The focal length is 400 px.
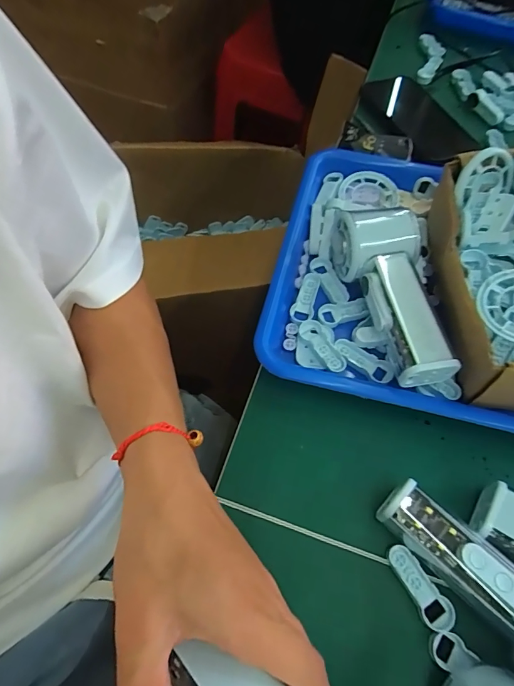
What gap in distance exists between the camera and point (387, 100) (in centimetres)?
44.4

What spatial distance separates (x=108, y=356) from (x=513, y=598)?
27.9cm

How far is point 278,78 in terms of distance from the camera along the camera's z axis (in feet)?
2.779

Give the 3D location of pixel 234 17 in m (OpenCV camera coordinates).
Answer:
(-0.059, -0.838, 1.034)

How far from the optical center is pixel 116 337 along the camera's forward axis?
275 millimetres

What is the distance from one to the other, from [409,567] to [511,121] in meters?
0.484

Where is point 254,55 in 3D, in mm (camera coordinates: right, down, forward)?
(-5, -597, 833)

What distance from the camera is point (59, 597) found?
29.7 centimetres

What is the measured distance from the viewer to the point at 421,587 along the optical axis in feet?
0.829

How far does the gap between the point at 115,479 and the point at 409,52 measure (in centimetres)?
62.0

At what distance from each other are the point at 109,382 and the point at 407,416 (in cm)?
22.5

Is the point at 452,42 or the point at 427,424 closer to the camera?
the point at 427,424

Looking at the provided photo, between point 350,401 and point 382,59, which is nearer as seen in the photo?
point 350,401

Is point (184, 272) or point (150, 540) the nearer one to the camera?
point (150, 540)

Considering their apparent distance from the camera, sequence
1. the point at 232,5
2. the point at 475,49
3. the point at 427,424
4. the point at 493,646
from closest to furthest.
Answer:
the point at 493,646, the point at 427,424, the point at 475,49, the point at 232,5

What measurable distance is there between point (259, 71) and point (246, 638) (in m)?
0.977

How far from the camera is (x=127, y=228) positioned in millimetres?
297

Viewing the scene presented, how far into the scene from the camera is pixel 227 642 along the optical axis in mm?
166

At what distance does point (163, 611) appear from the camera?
16.5 centimetres

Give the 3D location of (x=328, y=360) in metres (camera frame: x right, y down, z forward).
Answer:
(0.056, 0.014, 0.314)

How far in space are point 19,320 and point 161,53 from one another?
3.093 ft

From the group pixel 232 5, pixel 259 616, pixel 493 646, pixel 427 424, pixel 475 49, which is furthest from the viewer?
pixel 232 5

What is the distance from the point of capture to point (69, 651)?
0.295 metres
